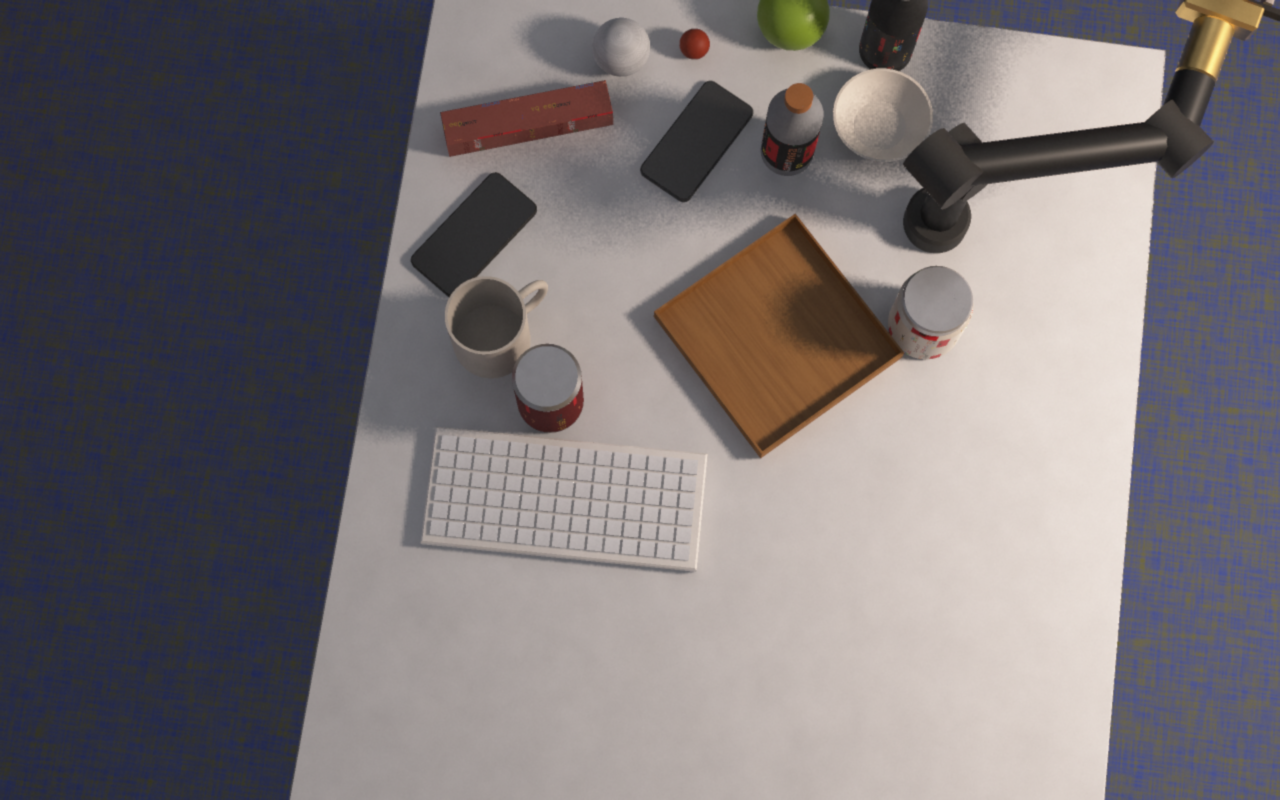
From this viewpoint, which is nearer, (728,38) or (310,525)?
(728,38)

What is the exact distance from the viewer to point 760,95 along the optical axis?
2234 millimetres

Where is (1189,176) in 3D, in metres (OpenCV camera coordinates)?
(0.825, -0.336, 2.898)

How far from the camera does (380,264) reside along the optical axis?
285.7cm

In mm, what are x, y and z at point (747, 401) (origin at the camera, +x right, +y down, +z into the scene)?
(119, 2, 2144)

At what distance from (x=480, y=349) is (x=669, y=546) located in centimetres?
30.7

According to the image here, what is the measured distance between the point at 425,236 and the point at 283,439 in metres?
0.70

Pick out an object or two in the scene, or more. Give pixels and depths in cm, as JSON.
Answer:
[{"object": "bowl", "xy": [882, 115], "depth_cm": 222.5}, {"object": "keyboard", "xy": [564, 499], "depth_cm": 210.2}]

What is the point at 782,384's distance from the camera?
84.60 inches

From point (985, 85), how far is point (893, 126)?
0.12 meters

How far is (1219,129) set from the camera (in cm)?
291.7

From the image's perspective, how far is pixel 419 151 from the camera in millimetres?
2215

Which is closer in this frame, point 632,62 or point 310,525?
point 632,62

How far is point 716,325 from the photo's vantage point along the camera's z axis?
2.17 metres

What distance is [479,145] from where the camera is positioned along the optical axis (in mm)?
2198

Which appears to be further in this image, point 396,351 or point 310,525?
point 310,525

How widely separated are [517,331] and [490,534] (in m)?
0.23

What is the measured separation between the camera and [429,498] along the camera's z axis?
210.4 cm
